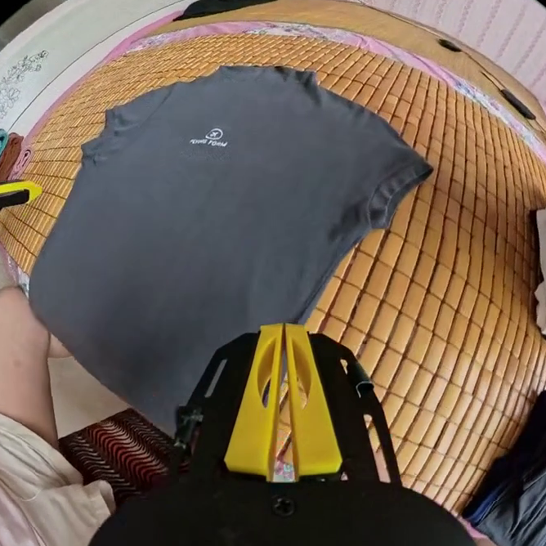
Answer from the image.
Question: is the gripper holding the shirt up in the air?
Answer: no, the shirt is lying flat on the mat.

Question: Of the spot at (x=393, y=176) and the spot at (x=453, y=269), which has the smaller depth?
Answer: It's the spot at (x=453, y=269).

Question: How far into the scene is the spot at (x=261, y=175), counting from the camera?
Answer: Close to 284 mm.

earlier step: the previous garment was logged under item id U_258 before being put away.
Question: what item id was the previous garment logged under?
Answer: it was logged under U_258.

Question: How much distance separates the camera from the woven bamboo mat seen at (x=463, y=252)?
Answer: Roughly 235 mm.

Question: Need depth of the spot at (x=356, y=333) from the camera.
Answer: The camera is 216 mm from the spot at (x=356, y=333).

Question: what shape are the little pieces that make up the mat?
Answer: they're small rectangles.

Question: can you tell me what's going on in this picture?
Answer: a gripper with yellow jaws is in front of a dark grey t-shirt laid out on a bamboo mat, with part of a person visible at the left.

